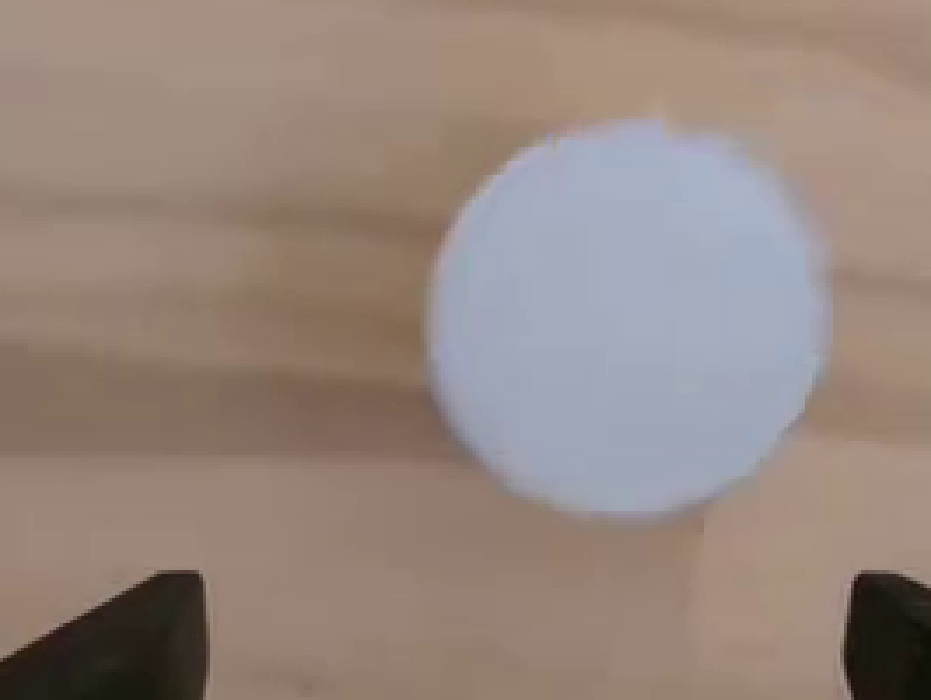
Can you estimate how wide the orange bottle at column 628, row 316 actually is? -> 4.6 centimeters
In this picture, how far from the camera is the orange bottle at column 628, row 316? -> 13.0 centimeters
